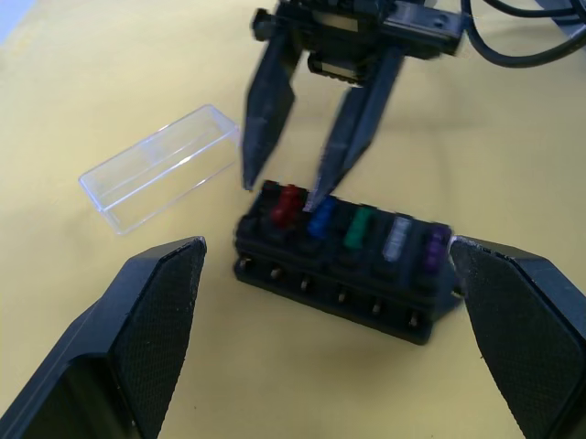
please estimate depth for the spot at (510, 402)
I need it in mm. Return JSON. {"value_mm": 74}
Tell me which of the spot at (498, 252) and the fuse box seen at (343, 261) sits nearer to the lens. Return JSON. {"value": "spot at (498, 252)"}
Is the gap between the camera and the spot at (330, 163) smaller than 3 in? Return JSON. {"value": false}
